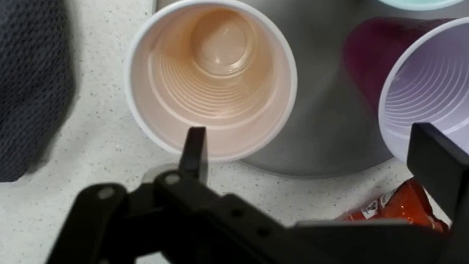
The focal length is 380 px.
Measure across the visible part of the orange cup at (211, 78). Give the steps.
Actual size ≈ 9.0 cm
Endpoints: (127, 60), (295, 96)
Size in pixels = √((295 - 127)² + (96 - 60)²) = 172 px
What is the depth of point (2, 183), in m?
0.356
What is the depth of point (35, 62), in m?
0.276
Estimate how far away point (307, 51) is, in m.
0.318
